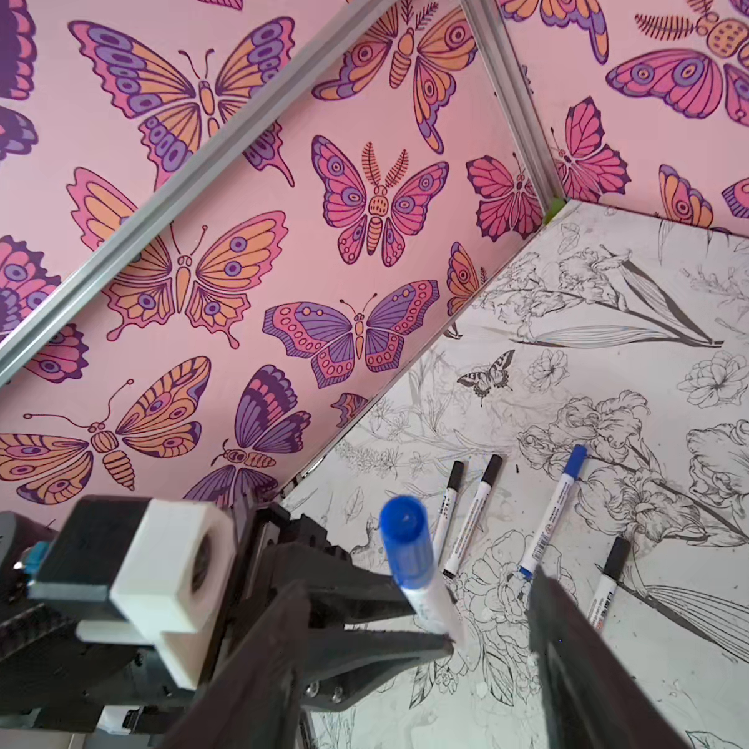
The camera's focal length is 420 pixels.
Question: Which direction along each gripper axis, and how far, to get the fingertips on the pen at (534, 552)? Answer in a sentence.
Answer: Measured from the fingertips in the end effector's frame, the pen at (534, 552) lies 4.7 inches right, 9.9 inches down and 9.0 inches forward.

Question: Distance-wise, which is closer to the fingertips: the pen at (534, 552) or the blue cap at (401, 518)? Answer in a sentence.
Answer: Of the pen at (534, 552) and the blue cap at (401, 518), the one with less distance to the fingertips is the blue cap.

